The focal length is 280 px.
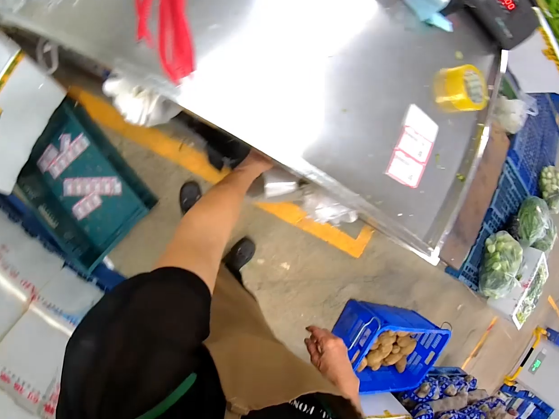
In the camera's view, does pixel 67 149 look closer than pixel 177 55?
No

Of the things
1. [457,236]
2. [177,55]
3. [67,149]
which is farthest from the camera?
[67,149]

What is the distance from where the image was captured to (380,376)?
4.697 feet

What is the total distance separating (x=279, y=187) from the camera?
609 millimetres

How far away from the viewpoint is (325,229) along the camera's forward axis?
1336mm

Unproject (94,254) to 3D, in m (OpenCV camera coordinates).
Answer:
(-0.825, 0.201, 1.028)

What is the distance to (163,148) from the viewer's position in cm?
116.5

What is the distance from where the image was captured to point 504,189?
5.006 feet

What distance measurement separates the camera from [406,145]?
0.468 meters

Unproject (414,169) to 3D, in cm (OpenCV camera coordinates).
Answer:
(25.4, -7.5, 47.7)

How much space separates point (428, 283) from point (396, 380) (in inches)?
27.62

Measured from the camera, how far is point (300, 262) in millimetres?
1355

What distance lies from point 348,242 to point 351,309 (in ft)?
1.283

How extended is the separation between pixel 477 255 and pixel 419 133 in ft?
5.382

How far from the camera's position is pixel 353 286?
1476 millimetres

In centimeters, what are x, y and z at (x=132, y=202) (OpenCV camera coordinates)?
(-65.1, -2.9, 111.0)

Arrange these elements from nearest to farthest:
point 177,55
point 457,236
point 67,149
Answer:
point 177,55 → point 457,236 → point 67,149

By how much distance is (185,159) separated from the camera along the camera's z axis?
1153mm

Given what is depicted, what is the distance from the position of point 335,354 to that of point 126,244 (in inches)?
43.58

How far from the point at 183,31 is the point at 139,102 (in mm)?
193

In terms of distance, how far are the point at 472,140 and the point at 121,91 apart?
0.789 metres
